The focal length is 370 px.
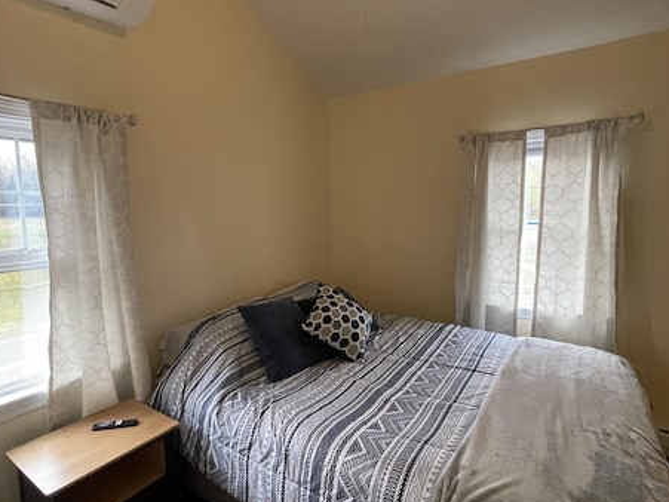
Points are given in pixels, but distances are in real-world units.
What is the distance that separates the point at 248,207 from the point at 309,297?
719mm

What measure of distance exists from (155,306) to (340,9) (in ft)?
6.87

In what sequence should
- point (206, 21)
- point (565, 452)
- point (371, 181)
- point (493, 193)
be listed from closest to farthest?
point (565, 452), point (206, 21), point (493, 193), point (371, 181)

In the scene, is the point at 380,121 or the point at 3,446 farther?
the point at 380,121

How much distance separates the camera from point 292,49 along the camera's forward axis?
9.00ft

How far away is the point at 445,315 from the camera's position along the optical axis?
9.44 ft

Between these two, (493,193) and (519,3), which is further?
(493,193)

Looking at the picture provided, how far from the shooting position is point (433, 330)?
2.43 m

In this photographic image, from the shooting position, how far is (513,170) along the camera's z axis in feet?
8.14

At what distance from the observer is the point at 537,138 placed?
2.43 meters

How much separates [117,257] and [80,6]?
103 cm

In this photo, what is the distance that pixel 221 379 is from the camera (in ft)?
5.44

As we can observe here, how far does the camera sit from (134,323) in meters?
1.67

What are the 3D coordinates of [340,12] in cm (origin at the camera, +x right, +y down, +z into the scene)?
(3, -151, 237)

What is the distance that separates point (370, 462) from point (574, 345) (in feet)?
5.28

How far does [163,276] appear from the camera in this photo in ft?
6.34

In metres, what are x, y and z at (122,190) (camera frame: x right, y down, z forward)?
(-0.95, -0.27, 1.63)

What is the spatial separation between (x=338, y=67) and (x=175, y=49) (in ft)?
4.22

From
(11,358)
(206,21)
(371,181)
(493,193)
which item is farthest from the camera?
(371,181)

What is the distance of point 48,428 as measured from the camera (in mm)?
1507

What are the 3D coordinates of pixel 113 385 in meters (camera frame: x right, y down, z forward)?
(-1.01, 0.61, 1.67)

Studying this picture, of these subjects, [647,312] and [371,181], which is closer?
[647,312]

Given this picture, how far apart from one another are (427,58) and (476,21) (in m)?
0.40
